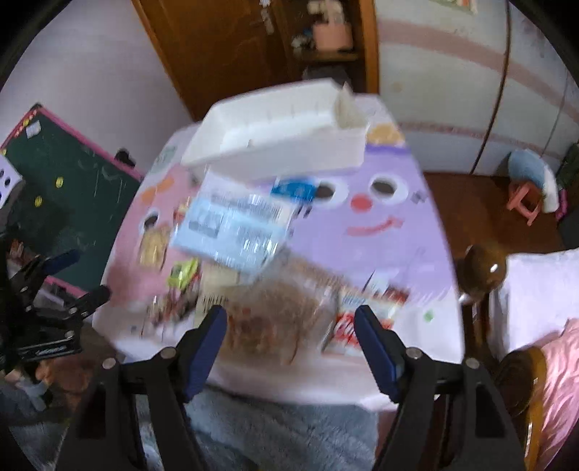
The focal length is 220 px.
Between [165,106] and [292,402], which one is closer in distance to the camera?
[292,402]

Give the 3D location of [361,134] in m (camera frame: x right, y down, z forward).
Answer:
(0.103, -0.164, 0.277)

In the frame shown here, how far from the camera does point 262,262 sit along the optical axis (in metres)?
0.280

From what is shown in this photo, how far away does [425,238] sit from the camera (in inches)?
10.63

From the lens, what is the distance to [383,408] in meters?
0.179

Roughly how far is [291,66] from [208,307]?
1.544 metres

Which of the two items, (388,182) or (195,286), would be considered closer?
(195,286)

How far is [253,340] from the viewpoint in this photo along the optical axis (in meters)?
0.224

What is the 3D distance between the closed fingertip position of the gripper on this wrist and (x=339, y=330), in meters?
0.108

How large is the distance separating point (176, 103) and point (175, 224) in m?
1.567

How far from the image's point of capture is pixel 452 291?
0.744 ft

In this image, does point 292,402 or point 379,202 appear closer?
point 292,402

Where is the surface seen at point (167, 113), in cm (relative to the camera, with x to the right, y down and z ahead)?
(-86.8, -95.7, 116.7)

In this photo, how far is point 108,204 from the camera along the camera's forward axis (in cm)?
57.1

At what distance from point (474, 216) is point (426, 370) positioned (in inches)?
54.55

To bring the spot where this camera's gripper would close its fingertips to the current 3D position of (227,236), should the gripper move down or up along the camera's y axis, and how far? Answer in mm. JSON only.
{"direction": "up", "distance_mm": 53}

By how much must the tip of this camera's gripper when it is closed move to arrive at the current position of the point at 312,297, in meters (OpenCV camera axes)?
(0.021, 0.013, 0.094)

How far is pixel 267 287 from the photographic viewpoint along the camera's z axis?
236mm

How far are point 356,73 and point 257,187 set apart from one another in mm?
943

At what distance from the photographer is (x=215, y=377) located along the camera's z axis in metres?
0.223

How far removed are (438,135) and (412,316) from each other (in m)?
1.166

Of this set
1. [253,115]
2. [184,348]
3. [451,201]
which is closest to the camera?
[184,348]

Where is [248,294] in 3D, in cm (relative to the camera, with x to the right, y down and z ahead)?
(-4.7, 5.1, 24.3)

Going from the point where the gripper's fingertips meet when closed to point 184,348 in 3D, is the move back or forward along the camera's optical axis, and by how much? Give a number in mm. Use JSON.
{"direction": "back", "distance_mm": 54}

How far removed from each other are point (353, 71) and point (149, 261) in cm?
121.8

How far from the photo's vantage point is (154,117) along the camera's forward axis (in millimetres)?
1048

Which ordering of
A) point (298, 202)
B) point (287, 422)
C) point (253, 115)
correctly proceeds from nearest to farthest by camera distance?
point (287, 422), point (298, 202), point (253, 115)
